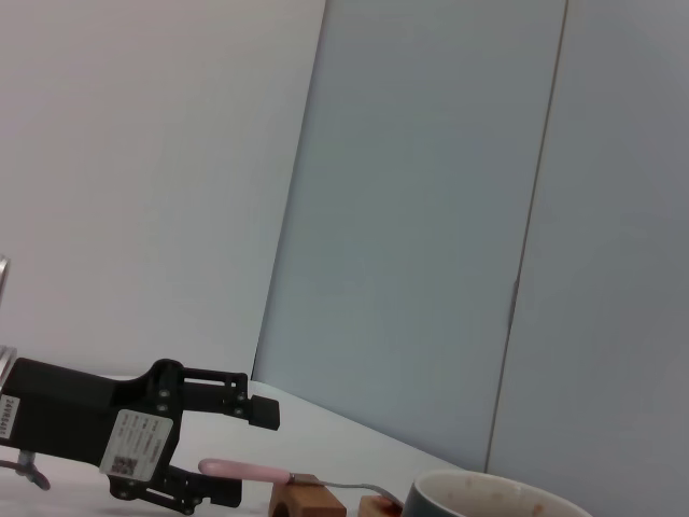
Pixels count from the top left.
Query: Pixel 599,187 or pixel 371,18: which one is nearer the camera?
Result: pixel 599,187
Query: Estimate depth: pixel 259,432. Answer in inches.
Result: approximately 25.2 in
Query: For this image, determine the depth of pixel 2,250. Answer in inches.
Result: approximately 27.0 in
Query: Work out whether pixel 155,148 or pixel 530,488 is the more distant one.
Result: pixel 155,148
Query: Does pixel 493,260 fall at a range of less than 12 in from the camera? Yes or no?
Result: no
